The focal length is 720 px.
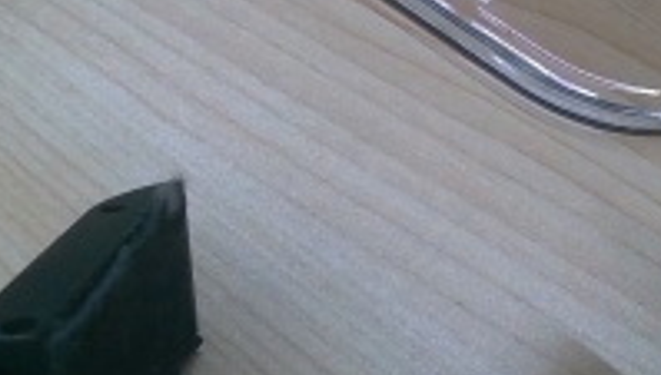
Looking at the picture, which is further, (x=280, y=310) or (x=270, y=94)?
(x=270, y=94)

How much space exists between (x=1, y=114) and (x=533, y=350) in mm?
95

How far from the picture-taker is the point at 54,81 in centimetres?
12.8

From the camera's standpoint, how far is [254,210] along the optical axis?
0.120 metres

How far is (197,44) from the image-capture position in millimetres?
136

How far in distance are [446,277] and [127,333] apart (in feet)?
0.191

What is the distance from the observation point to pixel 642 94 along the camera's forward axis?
14.5 cm

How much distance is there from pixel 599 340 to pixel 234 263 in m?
0.061

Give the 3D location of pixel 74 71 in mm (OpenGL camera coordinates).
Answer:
(-44, 20, -130)

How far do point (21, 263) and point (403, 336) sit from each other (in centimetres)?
5.8

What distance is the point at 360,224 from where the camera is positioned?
0.121 metres

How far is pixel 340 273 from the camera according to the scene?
11.7cm

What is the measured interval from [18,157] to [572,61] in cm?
10.6

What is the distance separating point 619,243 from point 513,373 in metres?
0.033

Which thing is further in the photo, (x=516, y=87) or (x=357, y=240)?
(x=516, y=87)

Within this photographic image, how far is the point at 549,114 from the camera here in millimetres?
139

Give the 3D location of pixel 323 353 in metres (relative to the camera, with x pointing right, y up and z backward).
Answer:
(-0.001, -0.025, -0.110)

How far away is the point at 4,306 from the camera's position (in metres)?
0.067

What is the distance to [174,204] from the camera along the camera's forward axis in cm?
8.7

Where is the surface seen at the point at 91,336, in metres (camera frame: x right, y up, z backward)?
(-0.021, -0.014, -0.068)

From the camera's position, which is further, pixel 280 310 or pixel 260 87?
pixel 260 87
